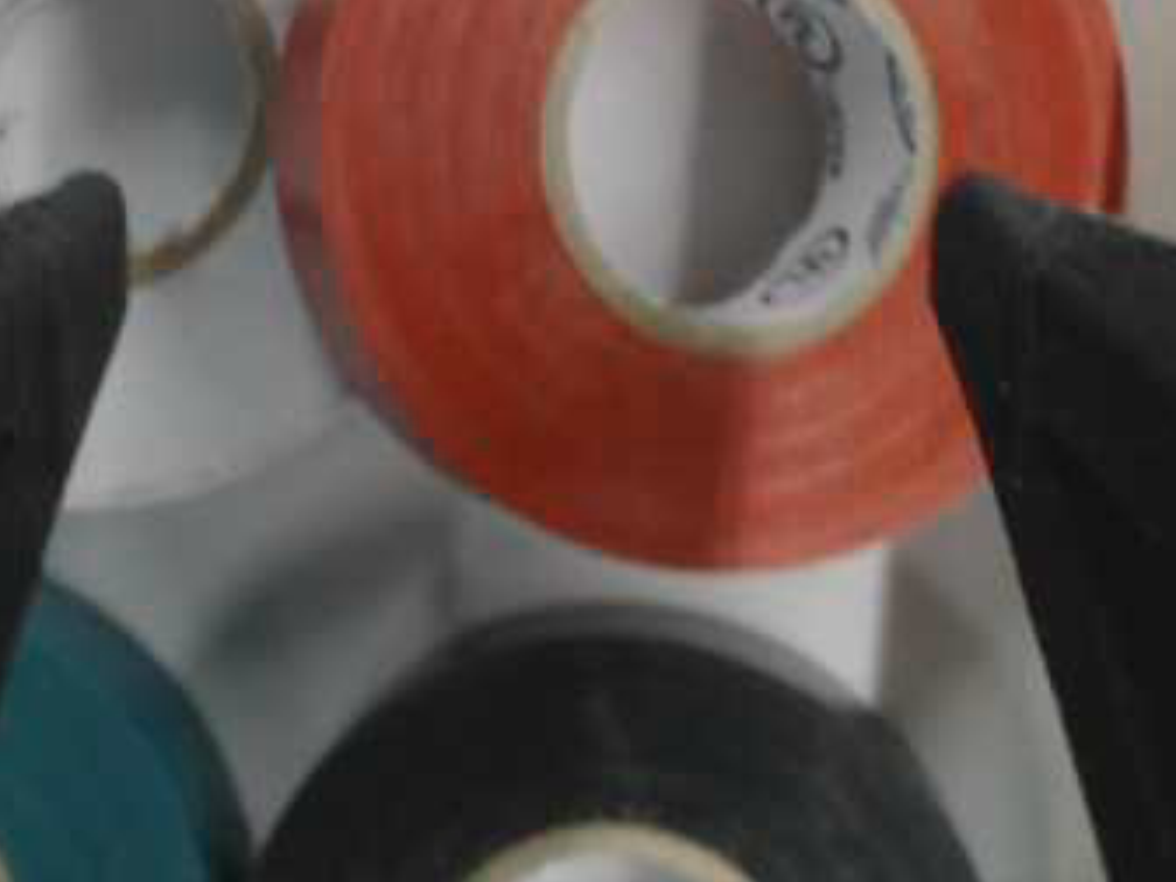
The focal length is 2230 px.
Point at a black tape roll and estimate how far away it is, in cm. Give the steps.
Pixel: (673, 743)
Endpoints: (330, 752), (911, 752)
Span in the image = 911 - 330 = 581 px
True span ≈ 5.2 cm
Depth = focal length * true span / span in the image = 2230 * 5.2 / 581 = 20.0 cm
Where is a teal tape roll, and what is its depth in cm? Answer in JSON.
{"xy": [106, 789], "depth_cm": 20.4}
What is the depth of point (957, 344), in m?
0.157
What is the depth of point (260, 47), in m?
0.203
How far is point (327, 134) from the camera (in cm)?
18.2
